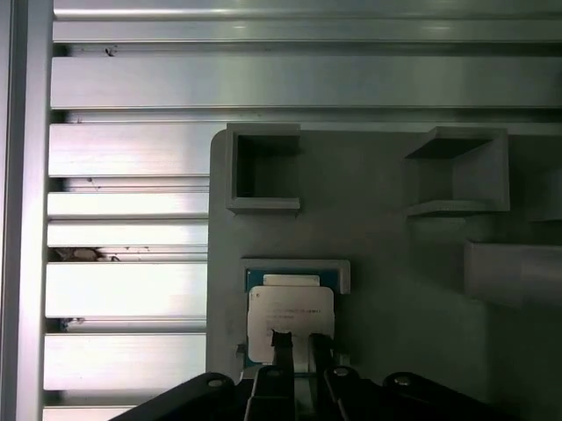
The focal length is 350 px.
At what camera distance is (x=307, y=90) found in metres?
0.201

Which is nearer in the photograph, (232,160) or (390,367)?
(232,160)

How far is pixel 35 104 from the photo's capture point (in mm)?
200

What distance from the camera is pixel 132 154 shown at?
0.651ft

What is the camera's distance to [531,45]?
204 millimetres

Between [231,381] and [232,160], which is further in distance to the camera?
[232,160]

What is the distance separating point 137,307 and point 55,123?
0.118m

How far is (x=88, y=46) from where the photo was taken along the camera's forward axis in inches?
8.04

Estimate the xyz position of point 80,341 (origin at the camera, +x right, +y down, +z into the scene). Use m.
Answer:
(-0.112, 0.071, 0.193)

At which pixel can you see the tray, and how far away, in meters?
(386, 351), 0.188 meters

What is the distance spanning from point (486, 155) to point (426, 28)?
93 mm

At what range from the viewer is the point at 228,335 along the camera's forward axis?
0.186 metres

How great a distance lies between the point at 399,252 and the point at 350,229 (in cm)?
2.9

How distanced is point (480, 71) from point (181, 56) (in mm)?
176

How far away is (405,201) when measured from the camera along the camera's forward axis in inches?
7.52

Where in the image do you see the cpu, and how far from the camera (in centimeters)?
[290, 306], 17.4 centimeters

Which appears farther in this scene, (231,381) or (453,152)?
(453,152)

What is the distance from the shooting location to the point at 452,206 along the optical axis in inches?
6.06

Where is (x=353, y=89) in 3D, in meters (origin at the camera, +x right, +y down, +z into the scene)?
(0.043, -0.073, 0.201)
